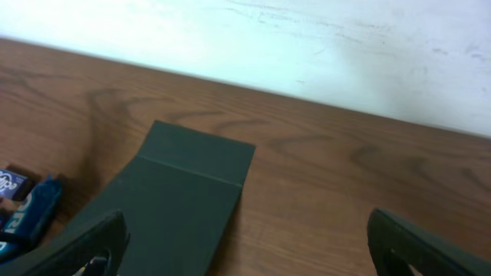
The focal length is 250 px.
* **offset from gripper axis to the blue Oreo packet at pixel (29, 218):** Left: 32.0 centimetres, down: 19.3 centimetres
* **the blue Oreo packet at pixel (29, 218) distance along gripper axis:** 20.9 centimetres
